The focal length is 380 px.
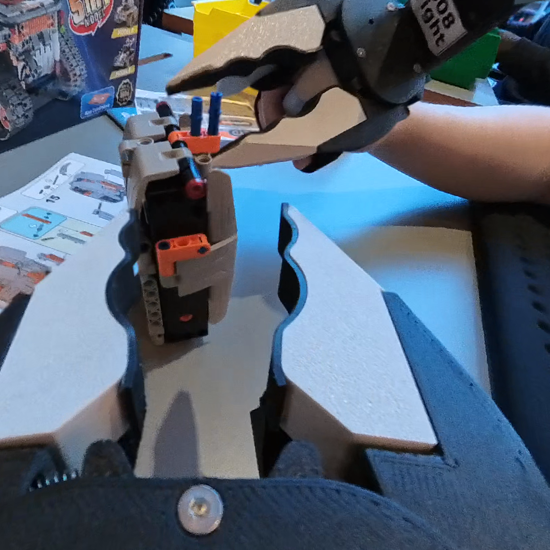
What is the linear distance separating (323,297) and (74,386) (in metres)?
0.057

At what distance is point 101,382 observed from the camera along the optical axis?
68 mm

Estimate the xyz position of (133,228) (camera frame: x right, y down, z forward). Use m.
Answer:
(-0.046, -0.015, 0.114)

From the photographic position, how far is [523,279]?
0.336m

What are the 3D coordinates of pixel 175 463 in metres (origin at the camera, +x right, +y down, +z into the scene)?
(-0.047, 0.085, 0.175)

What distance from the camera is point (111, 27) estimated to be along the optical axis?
1.135ft

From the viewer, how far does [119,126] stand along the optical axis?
0.392 meters

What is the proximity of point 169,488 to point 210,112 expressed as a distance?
0.143 m

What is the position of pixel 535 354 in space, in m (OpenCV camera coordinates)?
(0.155, 0.047, 0.271)

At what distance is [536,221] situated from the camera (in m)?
0.424

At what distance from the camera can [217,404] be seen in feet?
0.661

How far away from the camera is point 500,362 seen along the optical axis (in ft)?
0.906

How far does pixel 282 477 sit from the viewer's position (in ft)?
0.191

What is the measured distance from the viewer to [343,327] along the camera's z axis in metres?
0.087
